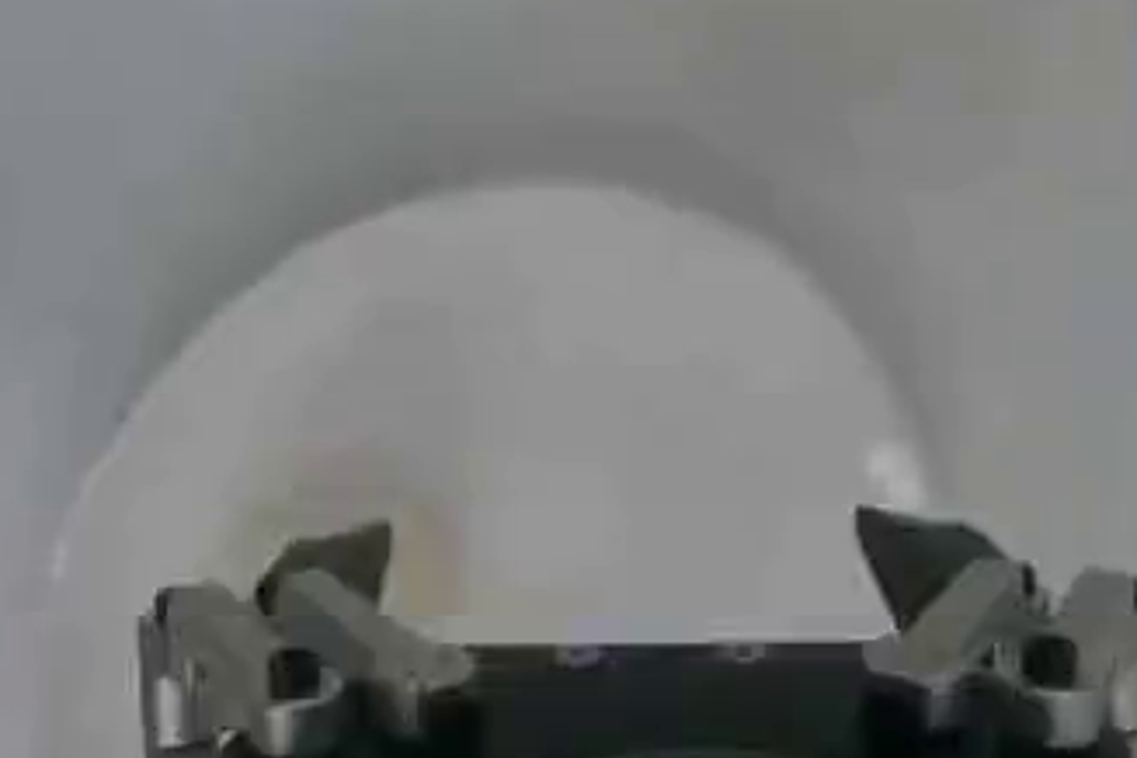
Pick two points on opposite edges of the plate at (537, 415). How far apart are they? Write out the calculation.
Real size ≈ 27.2 cm
Opposite edges: (57, 625), (856, 341)
Size in pixels = √((856 − 57)² + (625 − 341)²) = 848 px
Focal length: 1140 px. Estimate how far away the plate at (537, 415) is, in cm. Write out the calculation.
Distance from the camera = focal length × real size ÷ size in pixels = 1140 × 27.2 ÷ 848 = 36.6 cm
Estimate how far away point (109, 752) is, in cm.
33.4
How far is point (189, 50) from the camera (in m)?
0.34
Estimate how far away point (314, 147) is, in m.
0.35
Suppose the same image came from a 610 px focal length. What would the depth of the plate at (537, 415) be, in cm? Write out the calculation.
Distance from the camera = focal length × real size ÷ size in pixels = 610 × 27.2 ÷ 848 = 19.6 cm
